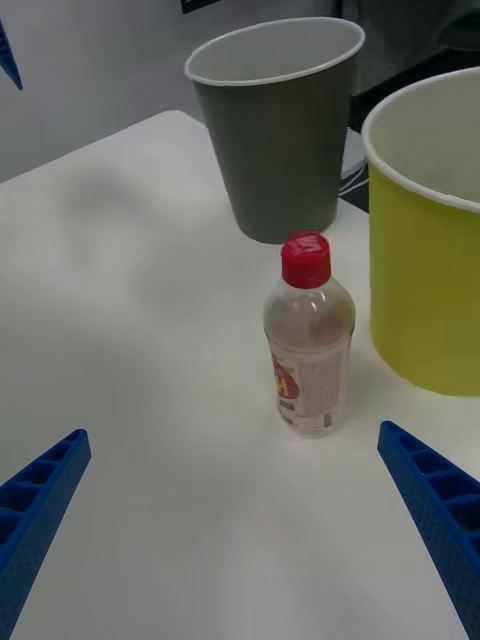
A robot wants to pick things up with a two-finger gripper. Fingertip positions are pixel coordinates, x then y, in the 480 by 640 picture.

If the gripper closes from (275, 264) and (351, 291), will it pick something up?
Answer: Yes

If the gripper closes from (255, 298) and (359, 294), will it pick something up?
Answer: Yes

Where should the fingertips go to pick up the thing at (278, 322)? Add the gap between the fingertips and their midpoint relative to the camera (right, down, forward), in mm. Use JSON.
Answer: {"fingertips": [[263, 292], [349, 279]], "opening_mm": 57, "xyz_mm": [47, -25, 262]}

